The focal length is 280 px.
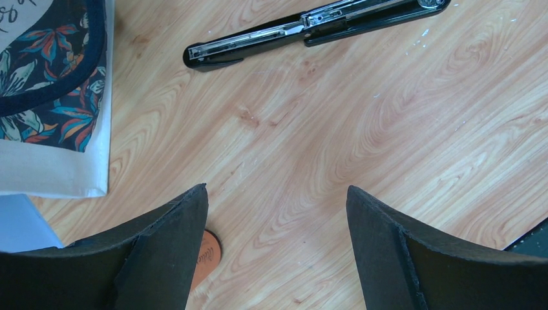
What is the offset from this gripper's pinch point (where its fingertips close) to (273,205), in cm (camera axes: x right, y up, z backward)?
(-0.5, -3.8, -17.8)

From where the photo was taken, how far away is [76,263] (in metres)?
0.051

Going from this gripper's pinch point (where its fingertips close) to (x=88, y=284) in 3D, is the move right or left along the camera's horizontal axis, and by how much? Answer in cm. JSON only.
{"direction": "left", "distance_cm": 3.6}

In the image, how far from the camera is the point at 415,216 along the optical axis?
0.293 m

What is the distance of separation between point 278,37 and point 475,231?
11.26 inches

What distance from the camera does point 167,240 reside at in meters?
0.094

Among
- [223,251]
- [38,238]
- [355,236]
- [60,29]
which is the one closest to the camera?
[355,236]

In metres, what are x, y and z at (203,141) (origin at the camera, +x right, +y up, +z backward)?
(-0.094, 0.021, -0.346)

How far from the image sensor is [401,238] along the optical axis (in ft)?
0.276

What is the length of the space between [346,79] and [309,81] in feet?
0.135

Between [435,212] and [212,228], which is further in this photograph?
[212,228]

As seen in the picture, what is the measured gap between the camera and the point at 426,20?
287 millimetres

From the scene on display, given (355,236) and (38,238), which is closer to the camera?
(355,236)

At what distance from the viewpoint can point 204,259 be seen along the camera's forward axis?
1.055 ft

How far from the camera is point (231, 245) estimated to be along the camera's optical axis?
340 millimetres

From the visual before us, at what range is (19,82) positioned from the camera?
0.259 metres

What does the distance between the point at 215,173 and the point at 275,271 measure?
13.8 cm

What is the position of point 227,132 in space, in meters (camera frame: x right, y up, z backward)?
(-0.062, 0.030, -0.338)

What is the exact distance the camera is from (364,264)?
11.8cm

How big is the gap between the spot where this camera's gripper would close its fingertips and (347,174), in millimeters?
176

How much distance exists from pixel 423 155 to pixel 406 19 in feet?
0.467

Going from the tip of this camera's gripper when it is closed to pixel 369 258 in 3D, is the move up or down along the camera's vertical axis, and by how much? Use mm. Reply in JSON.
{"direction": "down", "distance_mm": 23}

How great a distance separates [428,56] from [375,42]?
5.5cm

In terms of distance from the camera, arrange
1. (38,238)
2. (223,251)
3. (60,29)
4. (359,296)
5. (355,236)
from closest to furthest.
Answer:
(355,236), (60,29), (359,296), (223,251), (38,238)

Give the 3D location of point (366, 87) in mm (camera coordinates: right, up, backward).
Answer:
(95, 76, -301)

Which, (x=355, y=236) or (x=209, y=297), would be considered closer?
(x=355, y=236)

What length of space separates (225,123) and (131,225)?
10.14 inches
